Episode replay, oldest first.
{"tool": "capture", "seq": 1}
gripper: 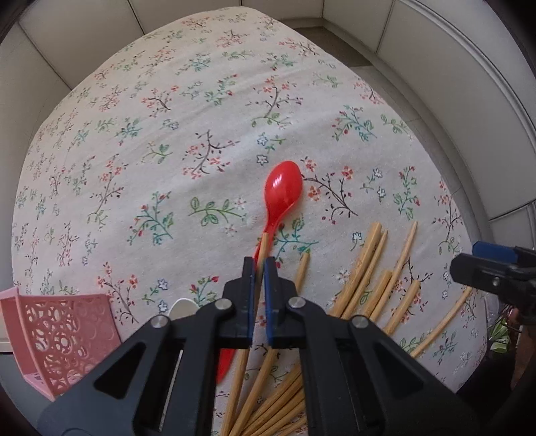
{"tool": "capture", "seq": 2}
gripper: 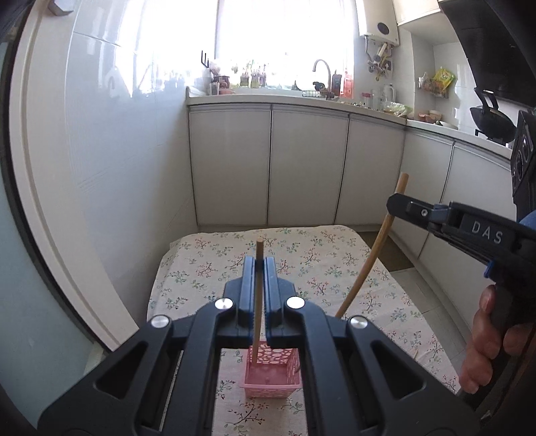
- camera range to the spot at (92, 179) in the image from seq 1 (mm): 176
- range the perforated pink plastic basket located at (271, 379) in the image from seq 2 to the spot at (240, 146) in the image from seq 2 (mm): 912
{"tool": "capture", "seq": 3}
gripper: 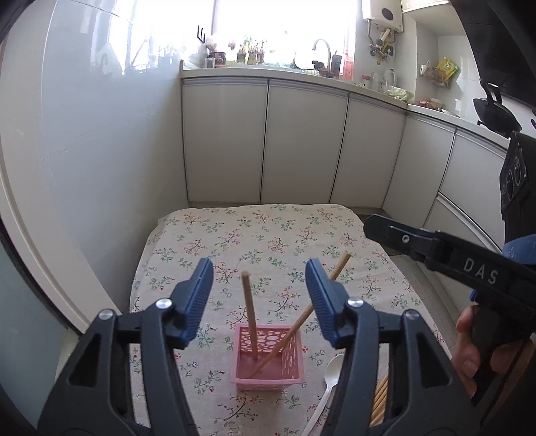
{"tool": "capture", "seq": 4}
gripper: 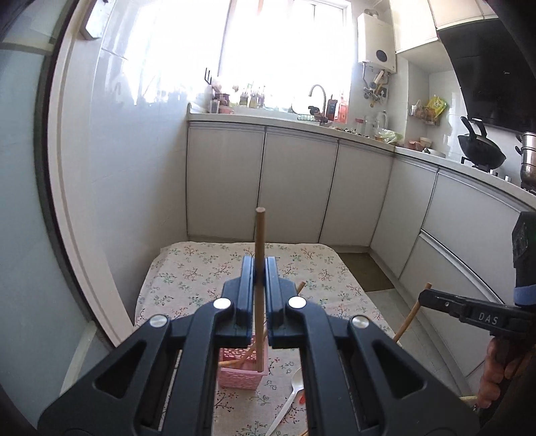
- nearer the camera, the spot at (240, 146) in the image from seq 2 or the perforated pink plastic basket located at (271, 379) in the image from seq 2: perforated pink plastic basket located at (271, 379) in the image from seq 2
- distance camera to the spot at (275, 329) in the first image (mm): 62
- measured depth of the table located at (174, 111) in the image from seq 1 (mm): 187
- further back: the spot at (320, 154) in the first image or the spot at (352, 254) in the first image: spot at (320, 154) in the first image
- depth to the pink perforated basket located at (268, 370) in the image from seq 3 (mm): 237
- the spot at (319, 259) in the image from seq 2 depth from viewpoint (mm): 544
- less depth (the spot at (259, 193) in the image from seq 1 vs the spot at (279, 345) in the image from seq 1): spot at (279, 345) in the image from seq 1
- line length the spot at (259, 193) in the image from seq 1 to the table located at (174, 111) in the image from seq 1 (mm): 133
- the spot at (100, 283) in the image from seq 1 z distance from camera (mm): 141
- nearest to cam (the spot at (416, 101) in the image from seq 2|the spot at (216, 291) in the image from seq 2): spot at (216, 291) in the image from seq 2
